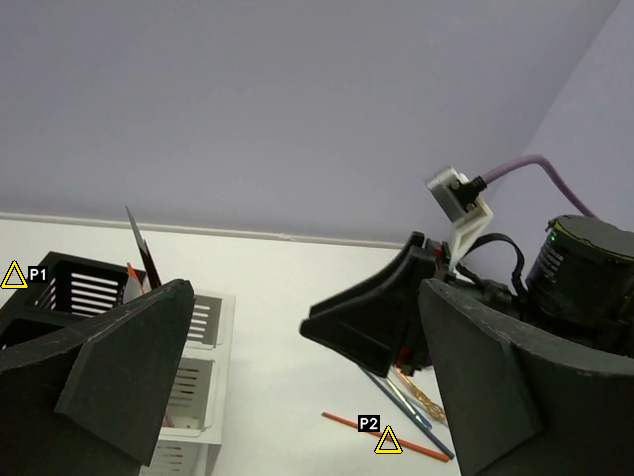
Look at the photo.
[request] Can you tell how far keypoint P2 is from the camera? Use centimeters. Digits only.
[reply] 53.1
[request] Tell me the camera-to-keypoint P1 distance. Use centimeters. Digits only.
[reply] 54.6
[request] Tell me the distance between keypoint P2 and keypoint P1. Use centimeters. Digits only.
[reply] 57.4
